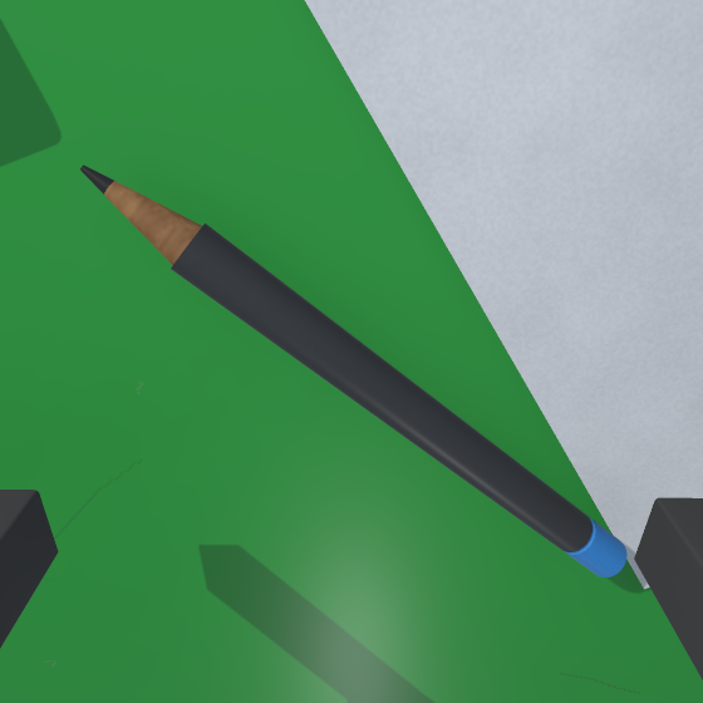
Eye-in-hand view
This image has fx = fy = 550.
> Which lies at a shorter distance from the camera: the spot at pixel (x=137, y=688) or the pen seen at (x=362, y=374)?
That would be the pen seen at (x=362, y=374).
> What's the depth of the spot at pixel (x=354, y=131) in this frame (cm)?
Around 8.6 cm.
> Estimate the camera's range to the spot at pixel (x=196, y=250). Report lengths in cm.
The camera is 8.5 cm from the spot at pixel (x=196, y=250).
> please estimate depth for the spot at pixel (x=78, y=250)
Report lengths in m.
I'd estimate 0.096 m.
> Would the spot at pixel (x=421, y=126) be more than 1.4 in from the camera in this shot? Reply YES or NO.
YES
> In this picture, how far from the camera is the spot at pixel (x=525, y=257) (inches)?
Approximately 3.7 in.
